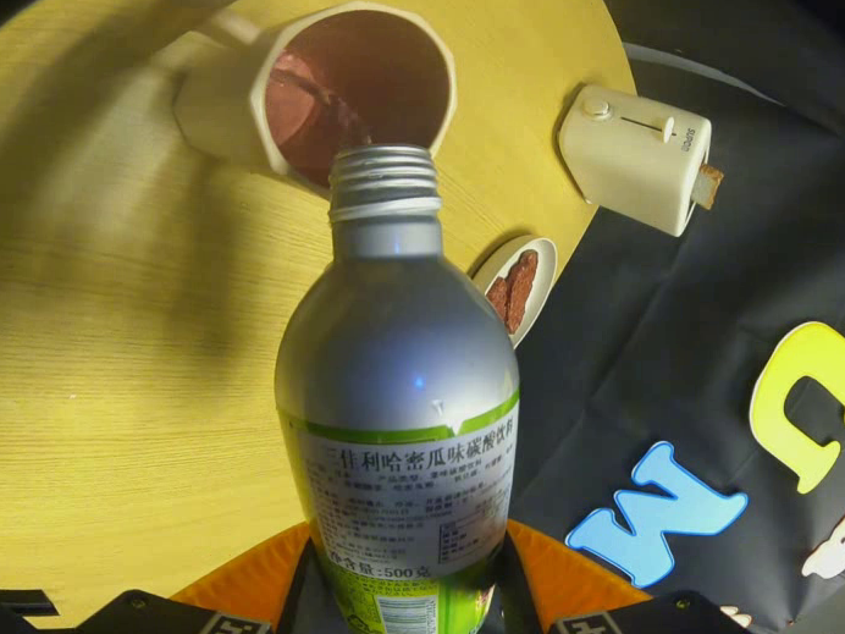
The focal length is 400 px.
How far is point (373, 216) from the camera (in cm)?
8.1
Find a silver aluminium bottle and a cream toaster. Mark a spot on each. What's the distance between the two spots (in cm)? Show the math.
Silver aluminium bottle: at (398, 400), depth ≈ 7.8 cm
Cream toaster: at (634, 156), depth ≈ 30.3 cm
Offset across the image ≈ 33.2 cm
Depth offset = 30.3 − 7.8 = 22.5 cm
Total distance = √(offset across the image² + depth offset²) = √(33.2² + 22.5²) = 40.1 cm
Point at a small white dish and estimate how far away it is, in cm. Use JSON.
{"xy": [542, 271], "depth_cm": 52.8}
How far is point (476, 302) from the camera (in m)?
0.089
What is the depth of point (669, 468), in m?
0.596
